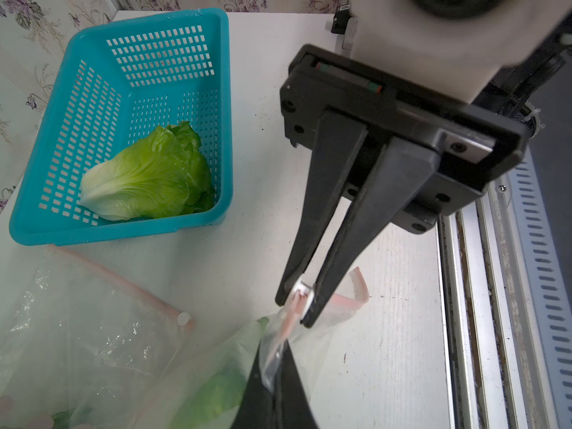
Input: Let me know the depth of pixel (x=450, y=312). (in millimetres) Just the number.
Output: 320
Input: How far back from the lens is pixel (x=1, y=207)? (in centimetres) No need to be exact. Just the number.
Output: 41
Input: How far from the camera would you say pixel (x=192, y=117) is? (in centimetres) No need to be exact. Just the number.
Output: 44
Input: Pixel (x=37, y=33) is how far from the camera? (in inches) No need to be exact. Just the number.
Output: 18
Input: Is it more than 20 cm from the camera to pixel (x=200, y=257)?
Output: yep
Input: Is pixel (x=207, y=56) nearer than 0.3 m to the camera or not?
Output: nope
